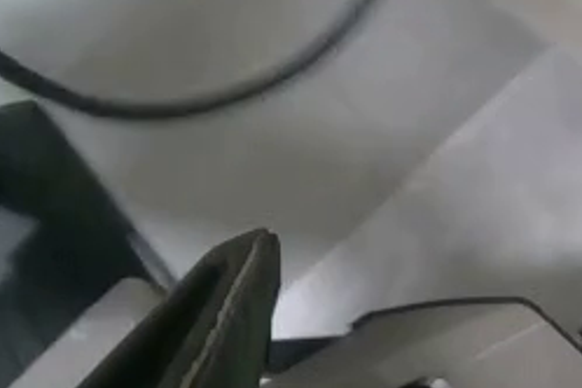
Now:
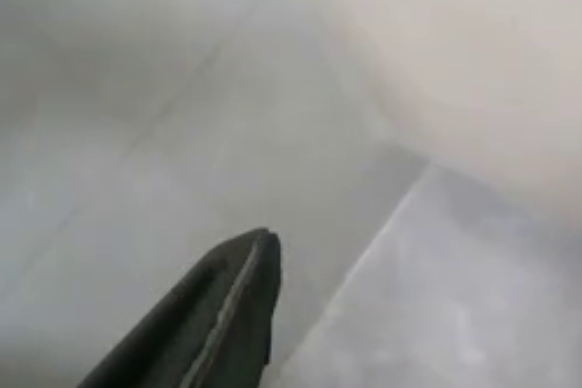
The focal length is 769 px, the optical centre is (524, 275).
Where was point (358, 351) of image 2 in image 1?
[477, 179]
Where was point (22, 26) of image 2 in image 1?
out of view
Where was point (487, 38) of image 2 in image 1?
out of view
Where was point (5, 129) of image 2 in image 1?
out of view
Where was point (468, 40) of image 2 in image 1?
out of view
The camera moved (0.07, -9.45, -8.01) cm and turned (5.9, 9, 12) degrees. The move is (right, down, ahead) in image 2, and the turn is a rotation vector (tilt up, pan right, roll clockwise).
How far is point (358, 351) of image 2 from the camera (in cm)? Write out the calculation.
Same point in image 1: (477, 179)
Lens distortion: small
Without the rotation = (477, 179) rotated by (-5.9, -9, -12) degrees = (344, 282)
Disparity in y = 282 - 351 = -69 px
Pixels from centre = 282 - 275 = 7 px
Depth = (focal length * move down - pixels from centre * move ahead) / disparity = (769 * (-9.45) - 7 * (-8.01)) / (-69) = (-7267.05 - (-56.07)) / (-69) = -7210.98 / (-69) = 104.5 cm
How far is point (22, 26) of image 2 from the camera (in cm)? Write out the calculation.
Same point in image 1: out of view, so can't triangulate
Estimated depth ~ 57.6 cm
